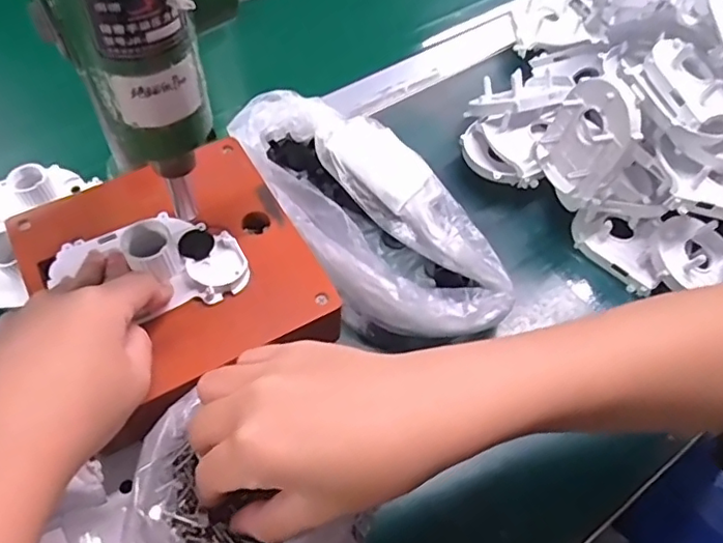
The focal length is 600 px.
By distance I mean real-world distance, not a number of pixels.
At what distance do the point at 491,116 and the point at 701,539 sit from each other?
1.527 ft

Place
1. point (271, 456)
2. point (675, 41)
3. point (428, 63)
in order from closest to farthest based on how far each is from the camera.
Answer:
point (271, 456)
point (675, 41)
point (428, 63)

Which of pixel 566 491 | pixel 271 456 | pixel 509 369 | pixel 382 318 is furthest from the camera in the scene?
pixel 382 318

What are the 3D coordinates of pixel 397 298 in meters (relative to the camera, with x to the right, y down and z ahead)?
(0.022, 0.017, 0.376)

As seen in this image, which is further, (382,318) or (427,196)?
(427,196)

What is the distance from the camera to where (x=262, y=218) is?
372 millimetres

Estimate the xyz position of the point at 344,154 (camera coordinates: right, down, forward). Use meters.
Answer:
(-0.013, -0.088, 0.452)

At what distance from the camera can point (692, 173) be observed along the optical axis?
42.0 cm

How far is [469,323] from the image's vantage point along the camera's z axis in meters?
0.39

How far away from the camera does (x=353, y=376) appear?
249mm

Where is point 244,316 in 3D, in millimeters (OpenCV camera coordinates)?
(-66, 25, 337)

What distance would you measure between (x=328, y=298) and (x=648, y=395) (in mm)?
171

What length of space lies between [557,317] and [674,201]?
4.34 inches

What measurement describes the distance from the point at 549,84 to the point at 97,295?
1.270ft

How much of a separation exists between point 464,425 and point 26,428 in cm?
17.0

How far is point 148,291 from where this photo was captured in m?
0.30

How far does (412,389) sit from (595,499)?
162 mm

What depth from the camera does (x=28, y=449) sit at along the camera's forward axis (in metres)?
0.22

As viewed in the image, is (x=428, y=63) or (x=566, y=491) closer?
(x=566, y=491)

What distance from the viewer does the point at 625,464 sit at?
33.4cm

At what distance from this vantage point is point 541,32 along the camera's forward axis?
0.55 metres

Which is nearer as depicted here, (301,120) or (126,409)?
(126,409)

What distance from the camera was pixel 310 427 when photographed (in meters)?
0.23
